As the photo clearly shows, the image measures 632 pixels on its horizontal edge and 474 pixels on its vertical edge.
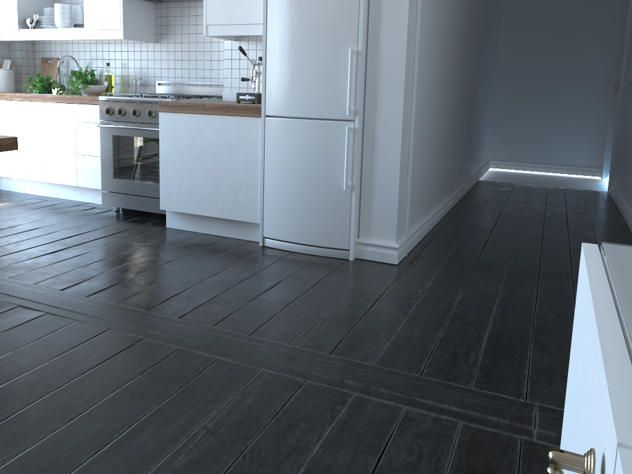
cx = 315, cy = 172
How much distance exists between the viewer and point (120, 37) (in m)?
4.26

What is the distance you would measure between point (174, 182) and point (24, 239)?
3.19 ft

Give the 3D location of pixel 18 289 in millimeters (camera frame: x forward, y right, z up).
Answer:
(2567, -1407, -552)

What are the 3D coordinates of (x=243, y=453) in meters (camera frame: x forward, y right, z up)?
(1.47, -0.20, -0.76)

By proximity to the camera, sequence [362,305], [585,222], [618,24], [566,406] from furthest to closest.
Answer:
[618,24], [585,222], [362,305], [566,406]

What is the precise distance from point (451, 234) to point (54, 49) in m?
3.94

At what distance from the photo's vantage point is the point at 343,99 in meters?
3.07

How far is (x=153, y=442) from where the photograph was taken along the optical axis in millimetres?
1502

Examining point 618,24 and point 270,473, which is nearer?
point 270,473

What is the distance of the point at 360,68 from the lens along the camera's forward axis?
302cm

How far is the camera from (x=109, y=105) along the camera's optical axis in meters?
4.02

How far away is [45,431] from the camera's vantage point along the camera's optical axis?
5.03 ft

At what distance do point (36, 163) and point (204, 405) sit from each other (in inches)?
144

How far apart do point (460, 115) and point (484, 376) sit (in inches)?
130

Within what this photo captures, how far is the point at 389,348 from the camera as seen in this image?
2101mm

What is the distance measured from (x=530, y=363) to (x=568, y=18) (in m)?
6.07

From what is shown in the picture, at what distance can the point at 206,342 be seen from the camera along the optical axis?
2.09 metres

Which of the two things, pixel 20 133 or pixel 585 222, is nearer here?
pixel 585 222

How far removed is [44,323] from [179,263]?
88cm

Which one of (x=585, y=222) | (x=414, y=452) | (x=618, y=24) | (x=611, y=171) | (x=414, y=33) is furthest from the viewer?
(x=618, y=24)

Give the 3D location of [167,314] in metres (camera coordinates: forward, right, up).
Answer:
(2.35, -0.64, -0.61)

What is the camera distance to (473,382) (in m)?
1.87

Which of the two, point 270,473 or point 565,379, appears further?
point 565,379
